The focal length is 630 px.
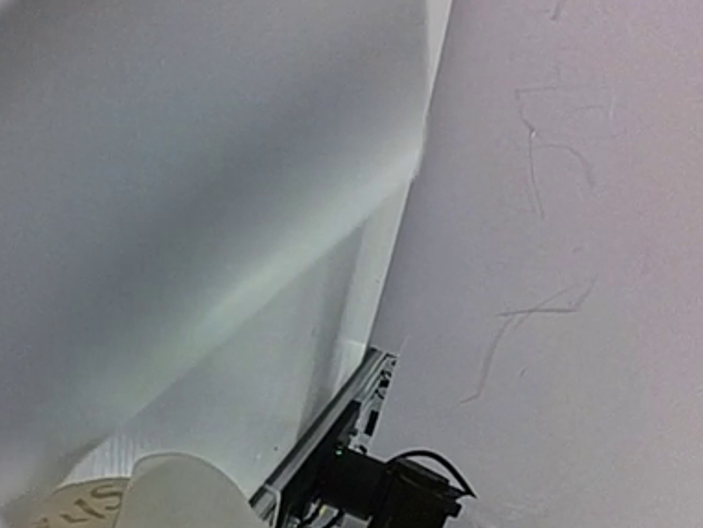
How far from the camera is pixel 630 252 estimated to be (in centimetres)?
63.8

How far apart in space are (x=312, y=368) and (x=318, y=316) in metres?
0.06

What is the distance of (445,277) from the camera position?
71.2 centimetres

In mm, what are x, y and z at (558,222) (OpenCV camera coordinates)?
(224, -45, 657)

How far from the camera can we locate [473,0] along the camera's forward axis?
625 mm

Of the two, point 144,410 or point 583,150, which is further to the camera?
point 583,150

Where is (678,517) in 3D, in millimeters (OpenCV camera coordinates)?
(423, 313, 685)

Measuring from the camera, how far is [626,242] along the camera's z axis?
25.10 inches

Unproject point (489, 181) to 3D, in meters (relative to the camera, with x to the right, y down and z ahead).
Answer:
(0.151, -0.088, 0.669)

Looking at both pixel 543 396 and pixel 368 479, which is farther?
pixel 543 396

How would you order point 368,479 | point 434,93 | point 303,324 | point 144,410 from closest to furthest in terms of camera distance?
point 144,410 → point 303,324 → point 368,479 → point 434,93

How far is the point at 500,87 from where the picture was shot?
640mm

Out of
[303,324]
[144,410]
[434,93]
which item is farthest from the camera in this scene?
[434,93]

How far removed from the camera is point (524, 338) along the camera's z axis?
70.0cm

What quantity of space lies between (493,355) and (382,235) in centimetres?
21.8

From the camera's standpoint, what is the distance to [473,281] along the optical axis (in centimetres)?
70.2

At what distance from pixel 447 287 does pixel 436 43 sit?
269 mm

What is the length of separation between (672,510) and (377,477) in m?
0.41

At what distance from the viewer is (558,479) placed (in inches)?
28.49

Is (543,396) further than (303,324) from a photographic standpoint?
Yes

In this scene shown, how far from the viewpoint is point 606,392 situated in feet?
2.24

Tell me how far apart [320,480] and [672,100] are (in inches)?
20.77

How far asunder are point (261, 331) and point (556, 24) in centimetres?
46.2
